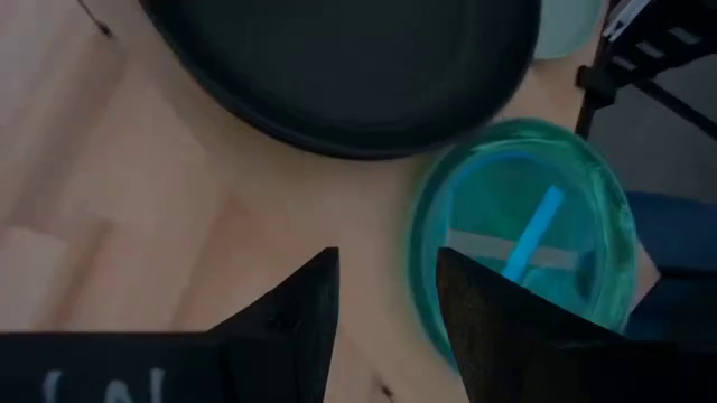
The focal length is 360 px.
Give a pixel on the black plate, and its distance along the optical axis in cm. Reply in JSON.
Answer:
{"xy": [347, 67], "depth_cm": 18.5}

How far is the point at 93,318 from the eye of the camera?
0.936 feet

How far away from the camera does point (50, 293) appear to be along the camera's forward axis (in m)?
0.28

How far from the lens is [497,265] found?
0.21 metres

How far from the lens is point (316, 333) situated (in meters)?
0.07

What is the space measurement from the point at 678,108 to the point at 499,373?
2.02m

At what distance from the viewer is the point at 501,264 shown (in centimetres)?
21.5

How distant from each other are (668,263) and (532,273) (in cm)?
52.7

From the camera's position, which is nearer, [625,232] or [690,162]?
[625,232]

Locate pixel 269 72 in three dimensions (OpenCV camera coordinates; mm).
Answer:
(-42, -61, 166)

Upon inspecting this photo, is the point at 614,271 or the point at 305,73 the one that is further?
the point at 614,271

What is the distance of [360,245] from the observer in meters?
0.20

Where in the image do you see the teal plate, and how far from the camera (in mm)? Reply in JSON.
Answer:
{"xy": [527, 241], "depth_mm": 221}

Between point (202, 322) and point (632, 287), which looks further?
point (202, 322)

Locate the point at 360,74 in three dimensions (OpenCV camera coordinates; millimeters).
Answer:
(-1, -68, 187)

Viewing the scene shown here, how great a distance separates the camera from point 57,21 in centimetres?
28.8

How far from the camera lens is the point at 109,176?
0.961 ft

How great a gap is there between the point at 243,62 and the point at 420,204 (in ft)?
0.36

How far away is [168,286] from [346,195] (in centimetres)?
20.1
